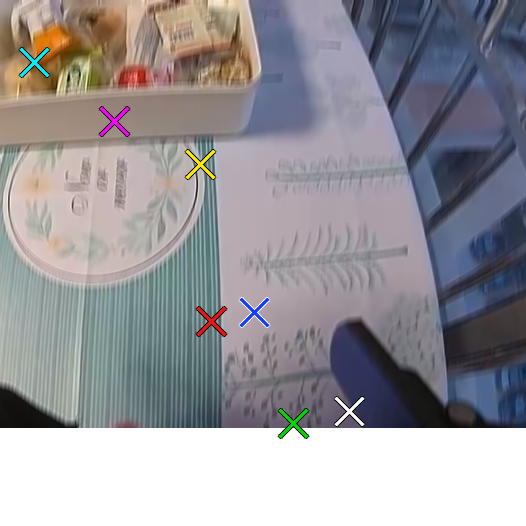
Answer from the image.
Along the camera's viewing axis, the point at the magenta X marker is 360 mm out.
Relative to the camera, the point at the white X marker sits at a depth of 321 mm.
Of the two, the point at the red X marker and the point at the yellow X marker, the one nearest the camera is the point at the red X marker.
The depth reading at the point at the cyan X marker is 325 mm.
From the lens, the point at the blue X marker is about 345 mm away.
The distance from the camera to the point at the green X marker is 312 mm.
